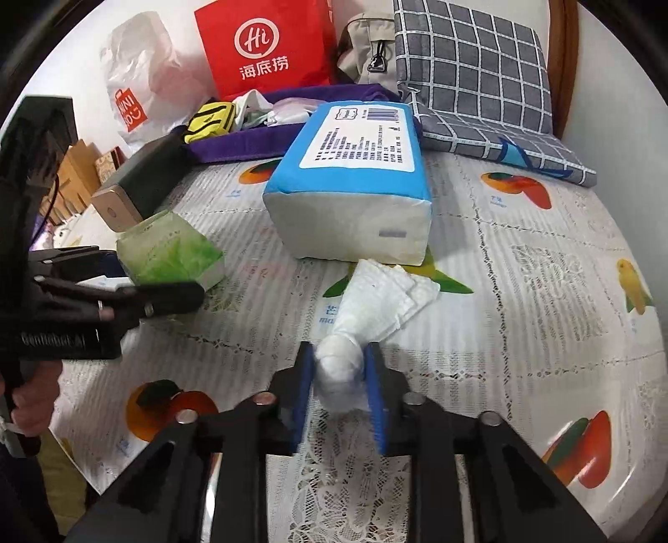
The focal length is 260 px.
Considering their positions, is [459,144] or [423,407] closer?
[423,407]

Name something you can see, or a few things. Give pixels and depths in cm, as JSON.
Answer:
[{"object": "white paper tissue", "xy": [376, 297], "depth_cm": 13.3}, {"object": "big blue tissue pack", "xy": [355, 167], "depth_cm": 12.6}]

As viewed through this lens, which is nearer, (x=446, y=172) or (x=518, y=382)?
(x=518, y=382)

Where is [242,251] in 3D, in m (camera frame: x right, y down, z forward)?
(-0.071, -0.024, 0.180)

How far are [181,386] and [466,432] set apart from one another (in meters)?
0.15

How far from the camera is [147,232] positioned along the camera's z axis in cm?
14.0

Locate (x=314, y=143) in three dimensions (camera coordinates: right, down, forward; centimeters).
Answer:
(-1.6, -9.1, 14.8)

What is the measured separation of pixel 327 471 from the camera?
9.6cm

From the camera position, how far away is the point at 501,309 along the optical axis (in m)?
0.13

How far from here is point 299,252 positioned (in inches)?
6.42

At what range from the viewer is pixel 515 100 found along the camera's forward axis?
0.812ft

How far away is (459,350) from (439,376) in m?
0.02

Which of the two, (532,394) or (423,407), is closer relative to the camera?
(423,407)

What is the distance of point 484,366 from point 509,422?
0.04 meters

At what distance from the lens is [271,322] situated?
142mm

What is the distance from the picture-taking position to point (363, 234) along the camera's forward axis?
0.459ft

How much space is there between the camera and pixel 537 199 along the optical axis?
188mm

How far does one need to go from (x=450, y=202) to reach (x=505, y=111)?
0.874ft
